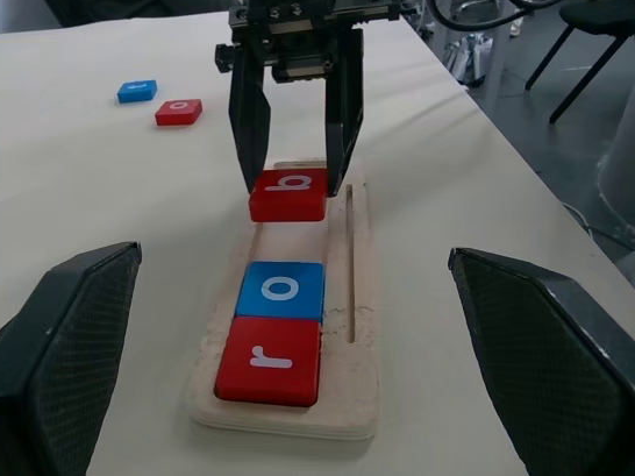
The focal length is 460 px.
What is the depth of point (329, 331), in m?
0.151
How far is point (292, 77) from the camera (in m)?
0.220
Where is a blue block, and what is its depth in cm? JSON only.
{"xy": [279, 290], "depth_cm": 16.3}
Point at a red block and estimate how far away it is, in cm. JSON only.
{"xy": [269, 366], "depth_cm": 13.7}
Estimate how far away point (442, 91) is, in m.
0.345
